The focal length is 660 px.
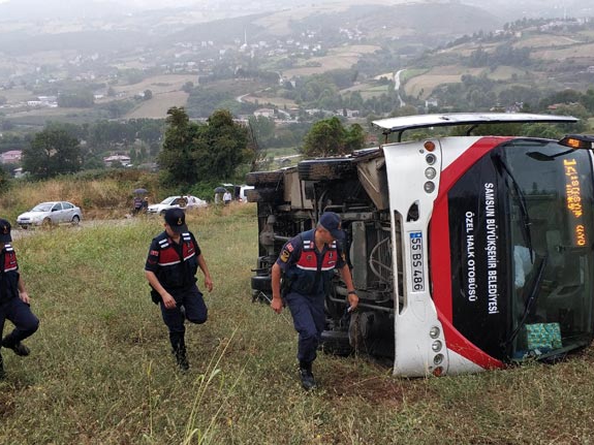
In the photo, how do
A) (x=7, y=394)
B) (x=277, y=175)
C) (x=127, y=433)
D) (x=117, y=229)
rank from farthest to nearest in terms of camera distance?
1. (x=117, y=229)
2. (x=277, y=175)
3. (x=7, y=394)
4. (x=127, y=433)

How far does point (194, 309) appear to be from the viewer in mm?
5869

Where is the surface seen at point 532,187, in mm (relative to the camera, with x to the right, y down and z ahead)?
(1915, -286, 5353)

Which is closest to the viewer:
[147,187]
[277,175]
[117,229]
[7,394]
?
[7,394]

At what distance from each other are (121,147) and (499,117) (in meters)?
78.0

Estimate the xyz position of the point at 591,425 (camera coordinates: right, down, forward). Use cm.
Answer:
(191, 132, 426)

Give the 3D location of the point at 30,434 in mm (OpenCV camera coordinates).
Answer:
(-1769, 1406, 4431)

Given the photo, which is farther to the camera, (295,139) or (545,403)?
(295,139)

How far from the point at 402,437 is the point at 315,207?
9.57 feet

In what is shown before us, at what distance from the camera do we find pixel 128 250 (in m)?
13.8

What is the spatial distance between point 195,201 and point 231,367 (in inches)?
961

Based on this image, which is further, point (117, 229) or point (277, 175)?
point (117, 229)

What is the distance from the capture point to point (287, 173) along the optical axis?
8.22m

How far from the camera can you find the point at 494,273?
5207mm

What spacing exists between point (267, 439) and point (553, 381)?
2217 millimetres

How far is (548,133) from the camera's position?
78.7ft

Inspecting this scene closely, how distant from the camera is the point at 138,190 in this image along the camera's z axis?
28.6 metres

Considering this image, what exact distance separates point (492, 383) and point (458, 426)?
78 cm

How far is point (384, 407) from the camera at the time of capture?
15.5ft

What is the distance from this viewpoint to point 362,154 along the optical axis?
661cm

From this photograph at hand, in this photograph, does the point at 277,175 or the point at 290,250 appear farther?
the point at 277,175

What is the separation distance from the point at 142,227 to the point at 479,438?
44.1ft

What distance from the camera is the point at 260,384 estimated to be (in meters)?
5.10
